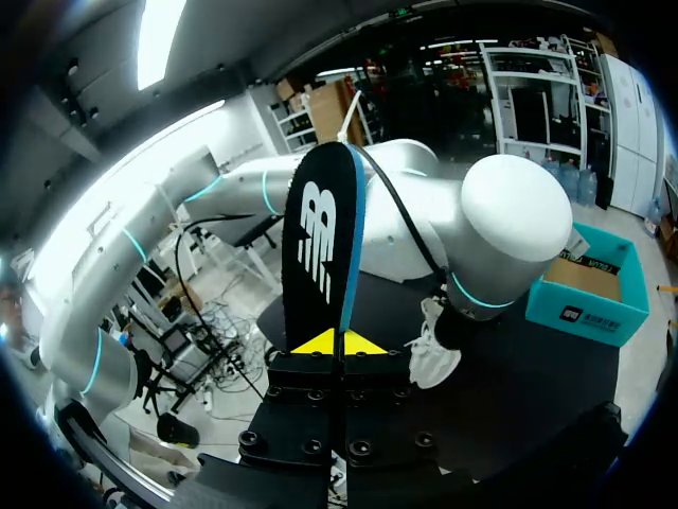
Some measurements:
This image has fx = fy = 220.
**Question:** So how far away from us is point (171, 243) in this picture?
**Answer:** ~297 centimetres

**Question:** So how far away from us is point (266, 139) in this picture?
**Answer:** ~459 centimetres

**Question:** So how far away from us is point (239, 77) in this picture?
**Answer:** ~360 centimetres

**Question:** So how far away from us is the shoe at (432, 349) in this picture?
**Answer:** ~43 centimetres

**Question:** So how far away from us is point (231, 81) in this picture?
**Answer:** ~351 centimetres

